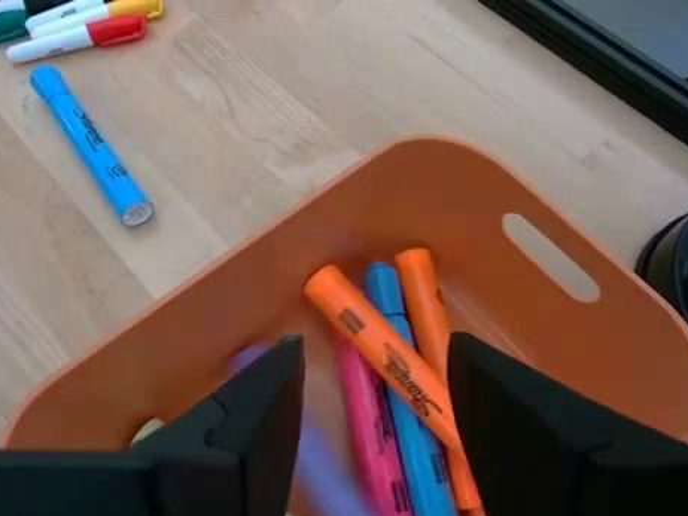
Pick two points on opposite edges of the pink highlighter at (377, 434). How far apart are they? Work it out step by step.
Physical span ≈ 1.8 cm
Edges: (353, 440), (393, 431)
Apparent span = sqrt((393 - 353)^2 + (440 - 431)^2) = 41 px
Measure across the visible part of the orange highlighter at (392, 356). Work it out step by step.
Physical span ≈ 1.7 cm
Edges: (377, 371), (407, 344)
Apparent span = sqrt((407 - 377)^2 + (371 - 344)^2) = 40 px
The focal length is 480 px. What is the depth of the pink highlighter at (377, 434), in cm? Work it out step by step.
Depth = focal length * physical span / apparent span = 480 * 1.8 / 41 = 21.1 cm
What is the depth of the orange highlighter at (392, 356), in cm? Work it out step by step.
Depth = focal length * physical span / apparent span = 480 * 1.7 / 40 = 20.4 cm
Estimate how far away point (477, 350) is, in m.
0.094
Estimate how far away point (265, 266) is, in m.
0.186
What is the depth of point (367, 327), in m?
0.203
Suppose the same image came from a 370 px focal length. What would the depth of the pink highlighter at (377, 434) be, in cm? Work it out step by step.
Depth = focal length * physical span / apparent span = 370 * 1.8 / 41 = 16.2 cm
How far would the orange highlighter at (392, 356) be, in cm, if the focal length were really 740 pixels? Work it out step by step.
Depth = focal length * physical span / apparent span = 740 * 1.7 / 40 = 31.4 cm
